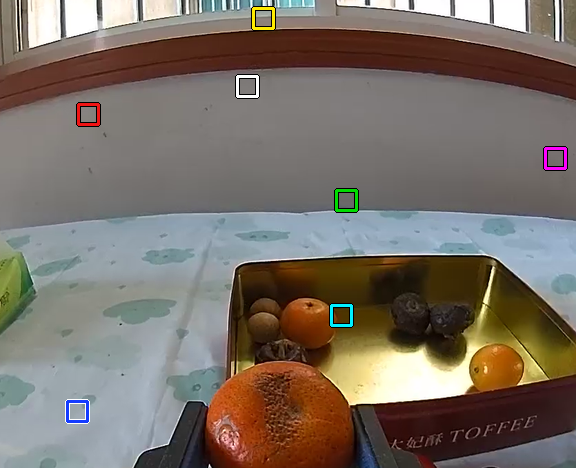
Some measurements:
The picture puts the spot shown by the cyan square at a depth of 36 cm.
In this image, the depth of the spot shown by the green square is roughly 75 cm.
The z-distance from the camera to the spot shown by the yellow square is 74 cm.
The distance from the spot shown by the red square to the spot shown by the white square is 30 cm.
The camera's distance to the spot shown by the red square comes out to 70 cm.
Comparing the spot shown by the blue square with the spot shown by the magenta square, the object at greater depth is the spot shown by the magenta square.
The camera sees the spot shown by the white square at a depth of 69 cm.
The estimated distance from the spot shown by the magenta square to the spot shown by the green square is 44 cm.
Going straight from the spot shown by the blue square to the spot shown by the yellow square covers 73 cm.
